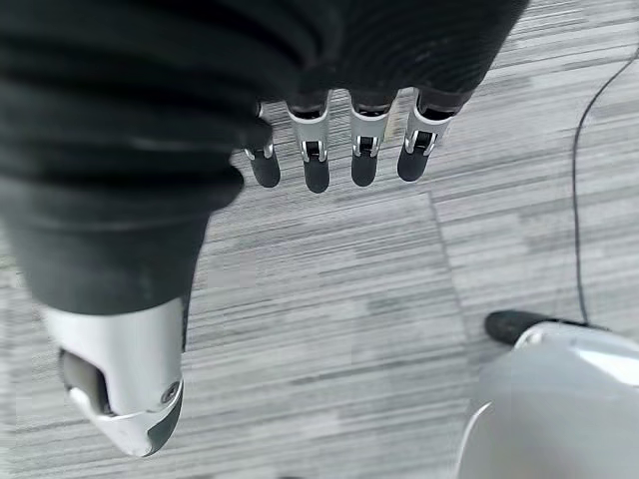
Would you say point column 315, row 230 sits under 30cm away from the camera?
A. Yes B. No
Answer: B. No
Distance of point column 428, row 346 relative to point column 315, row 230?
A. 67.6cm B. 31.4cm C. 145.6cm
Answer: B. 31.4cm
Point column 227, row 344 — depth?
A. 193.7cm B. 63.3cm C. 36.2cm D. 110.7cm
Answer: B. 63.3cm
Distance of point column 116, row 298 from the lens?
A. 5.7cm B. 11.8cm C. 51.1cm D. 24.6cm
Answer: A. 5.7cm
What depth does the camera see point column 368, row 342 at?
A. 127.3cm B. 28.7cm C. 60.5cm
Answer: C. 60.5cm
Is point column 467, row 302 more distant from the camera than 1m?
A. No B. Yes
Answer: A. No
